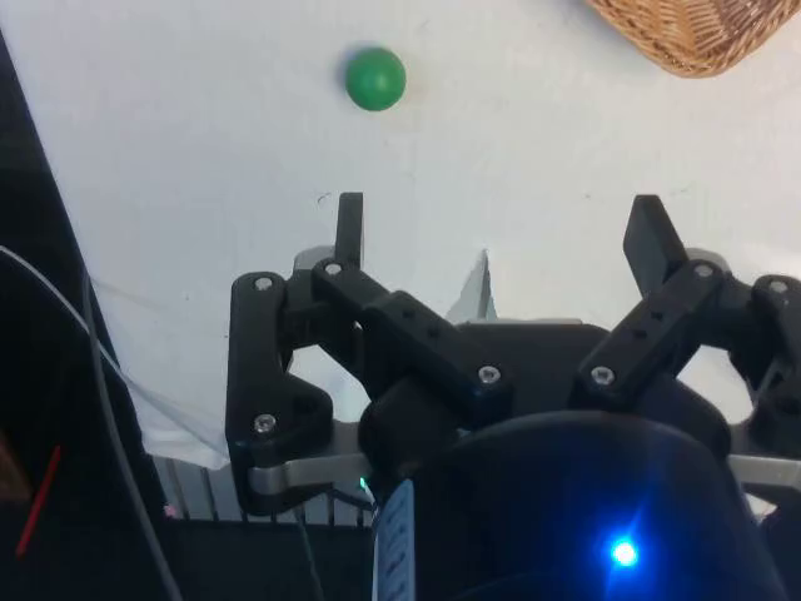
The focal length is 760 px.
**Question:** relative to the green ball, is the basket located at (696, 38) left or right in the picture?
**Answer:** Right

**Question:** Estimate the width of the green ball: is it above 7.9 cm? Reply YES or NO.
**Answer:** NO

